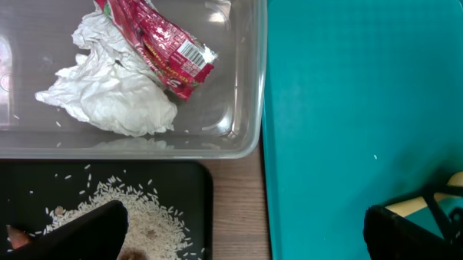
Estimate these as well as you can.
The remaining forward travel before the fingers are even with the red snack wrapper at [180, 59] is 195 mm.
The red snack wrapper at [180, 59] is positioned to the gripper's left.
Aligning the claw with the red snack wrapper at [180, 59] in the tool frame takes 70 mm left and 21 mm up.
